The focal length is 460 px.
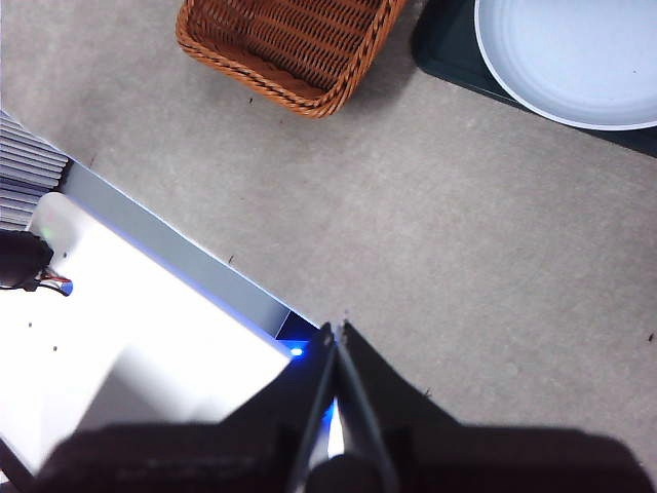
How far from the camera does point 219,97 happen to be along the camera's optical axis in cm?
46.7

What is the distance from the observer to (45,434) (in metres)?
0.499

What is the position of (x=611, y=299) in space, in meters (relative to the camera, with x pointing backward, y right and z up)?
(-0.326, 0.192, -0.038)

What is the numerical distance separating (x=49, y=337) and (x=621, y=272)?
555mm

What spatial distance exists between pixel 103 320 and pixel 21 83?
13.12 inches

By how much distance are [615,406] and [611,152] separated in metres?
0.178

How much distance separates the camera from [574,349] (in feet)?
1.087

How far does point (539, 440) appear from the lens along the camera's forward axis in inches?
2.22

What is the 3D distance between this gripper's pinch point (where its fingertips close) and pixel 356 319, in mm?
263

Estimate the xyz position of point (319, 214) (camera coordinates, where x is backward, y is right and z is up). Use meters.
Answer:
(-0.415, -0.015, 0.028)

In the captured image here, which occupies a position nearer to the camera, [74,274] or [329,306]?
[329,306]

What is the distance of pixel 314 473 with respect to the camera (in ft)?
0.219

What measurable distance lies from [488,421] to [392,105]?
26.6 centimetres

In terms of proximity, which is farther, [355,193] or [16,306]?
[16,306]

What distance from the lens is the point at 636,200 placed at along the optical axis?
32.6 cm

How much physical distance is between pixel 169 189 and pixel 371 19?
0.256m

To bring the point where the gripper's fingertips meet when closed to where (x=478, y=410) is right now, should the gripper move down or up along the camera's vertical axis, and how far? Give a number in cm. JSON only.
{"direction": "down", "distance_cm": 9.9}

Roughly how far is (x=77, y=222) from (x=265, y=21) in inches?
12.07

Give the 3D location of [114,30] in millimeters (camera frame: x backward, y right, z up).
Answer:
(-530, -253, 245)

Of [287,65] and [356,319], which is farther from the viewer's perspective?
[287,65]

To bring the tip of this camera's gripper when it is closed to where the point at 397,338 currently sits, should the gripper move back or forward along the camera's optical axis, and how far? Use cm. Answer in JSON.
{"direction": "forward", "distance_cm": 24.4}

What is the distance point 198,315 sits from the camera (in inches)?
17.79

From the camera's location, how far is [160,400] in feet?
1.486

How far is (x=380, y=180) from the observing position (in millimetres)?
397

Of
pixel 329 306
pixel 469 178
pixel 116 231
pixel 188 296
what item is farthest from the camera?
pixel 116 231

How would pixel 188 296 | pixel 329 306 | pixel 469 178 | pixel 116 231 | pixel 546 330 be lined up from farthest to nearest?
pixel 116 231
pixel 188 296
pixel 329 306
pixel 469 178
pixel 546 330

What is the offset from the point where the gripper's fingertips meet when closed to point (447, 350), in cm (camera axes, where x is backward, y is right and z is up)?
(-22.9, 8.7, -5.7)
